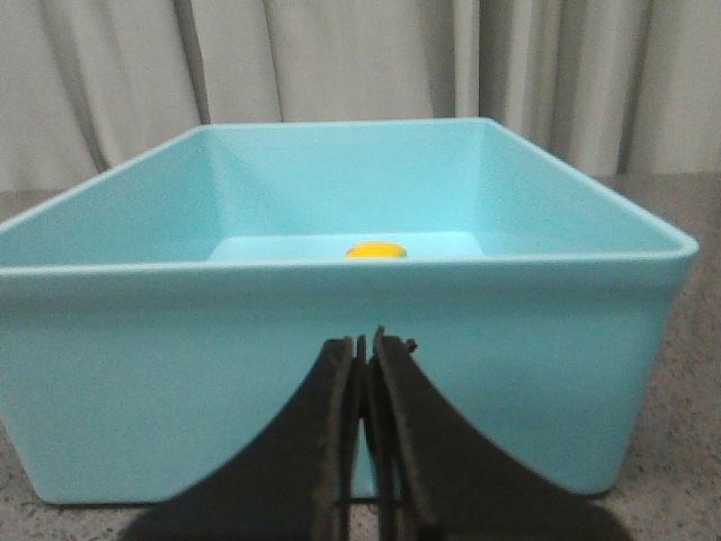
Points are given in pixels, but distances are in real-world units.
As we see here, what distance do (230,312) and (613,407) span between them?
13.1 cm

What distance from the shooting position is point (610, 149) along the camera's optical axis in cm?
68.3

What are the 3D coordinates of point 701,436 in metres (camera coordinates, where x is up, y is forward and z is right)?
(-0.081, 0.236, 0.144)

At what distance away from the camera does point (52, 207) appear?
0.239 metres

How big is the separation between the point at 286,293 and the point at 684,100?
2.191 ft

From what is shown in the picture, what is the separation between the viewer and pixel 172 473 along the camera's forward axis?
20.1 cm

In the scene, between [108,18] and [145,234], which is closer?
[145,234]

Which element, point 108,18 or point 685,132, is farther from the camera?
point 685,132

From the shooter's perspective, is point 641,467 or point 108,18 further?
point 108,18

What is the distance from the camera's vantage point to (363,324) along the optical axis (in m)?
0.174

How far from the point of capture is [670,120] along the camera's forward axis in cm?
67.6

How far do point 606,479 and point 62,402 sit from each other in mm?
193

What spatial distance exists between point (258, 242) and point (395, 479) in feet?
1.329

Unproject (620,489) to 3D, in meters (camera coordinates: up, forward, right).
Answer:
(-0.092, 0.210, 0.098)

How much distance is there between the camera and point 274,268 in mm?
165

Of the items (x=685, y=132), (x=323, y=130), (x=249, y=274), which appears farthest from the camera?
(x=685, y=132)

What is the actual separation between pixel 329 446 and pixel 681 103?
28.86 inches

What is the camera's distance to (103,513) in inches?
8.18

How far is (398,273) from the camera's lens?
16.6cm

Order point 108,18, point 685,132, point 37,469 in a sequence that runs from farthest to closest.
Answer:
point 685,132 > point 108,18 > point 37,469

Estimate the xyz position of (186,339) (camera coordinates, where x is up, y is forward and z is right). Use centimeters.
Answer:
(-3.0, 17.6, -5.5)

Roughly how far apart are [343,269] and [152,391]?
78 millimetres

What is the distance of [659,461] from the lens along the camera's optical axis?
0.224m
